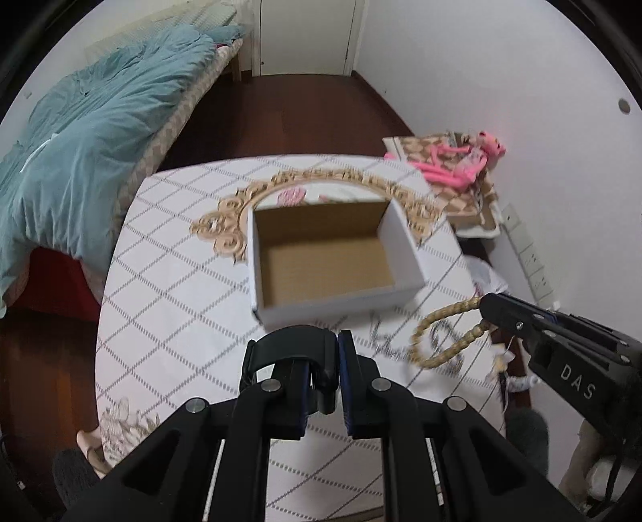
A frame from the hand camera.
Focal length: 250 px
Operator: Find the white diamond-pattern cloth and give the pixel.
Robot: (169, 281)
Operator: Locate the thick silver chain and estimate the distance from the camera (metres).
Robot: I don't see a thick silver chain.
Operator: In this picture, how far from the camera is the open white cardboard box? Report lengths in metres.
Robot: 0.327 metres
